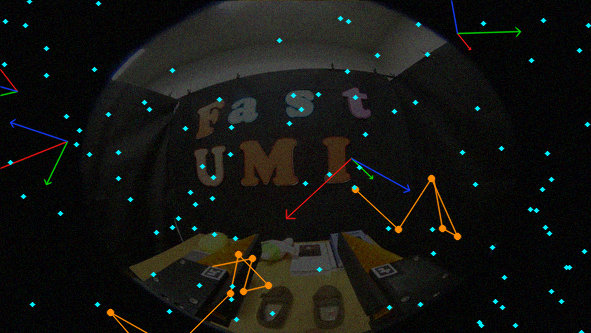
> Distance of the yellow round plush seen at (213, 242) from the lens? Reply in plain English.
Depth: 58.0 cm.
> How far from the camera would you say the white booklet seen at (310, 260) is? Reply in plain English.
52.0 cm.
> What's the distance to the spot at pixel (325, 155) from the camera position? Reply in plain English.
About 86.2 cm.
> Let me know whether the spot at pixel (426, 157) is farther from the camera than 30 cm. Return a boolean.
True
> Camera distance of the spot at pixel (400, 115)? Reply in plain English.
82.7 cm from the camera.
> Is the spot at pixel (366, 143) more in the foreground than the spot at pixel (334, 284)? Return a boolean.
False
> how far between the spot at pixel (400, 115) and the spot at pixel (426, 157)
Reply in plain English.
Around 37.8 cm.
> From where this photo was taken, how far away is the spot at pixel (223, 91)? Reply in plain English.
Close to 92.7 cm.
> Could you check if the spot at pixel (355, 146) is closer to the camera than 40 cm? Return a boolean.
False
